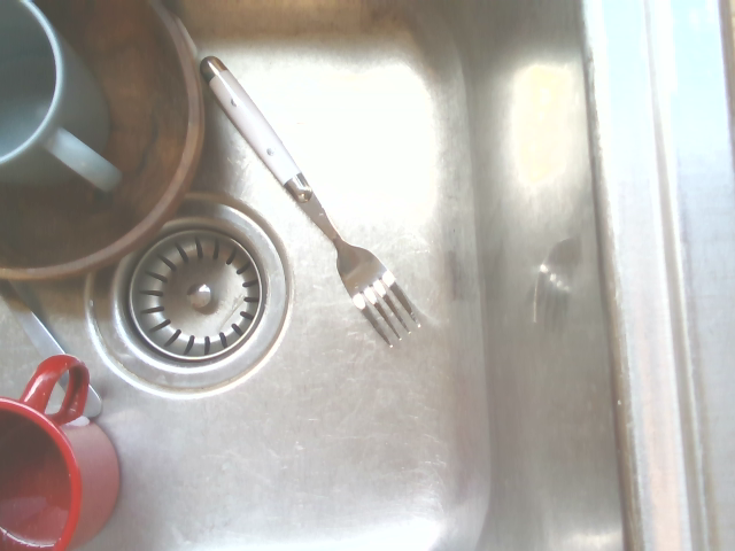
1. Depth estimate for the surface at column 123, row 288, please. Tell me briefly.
Estimated at 40.2 cm.
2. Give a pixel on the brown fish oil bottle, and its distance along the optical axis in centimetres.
I don't see a brown fish oil bottle.
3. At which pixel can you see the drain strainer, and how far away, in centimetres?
column 198, row 297, 40.9 cm
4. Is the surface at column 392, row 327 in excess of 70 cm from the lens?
no
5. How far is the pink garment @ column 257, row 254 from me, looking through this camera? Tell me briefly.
I don't see any pink garment in this image.
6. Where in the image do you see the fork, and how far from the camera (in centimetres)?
column 364, row 277, 40.5 cm
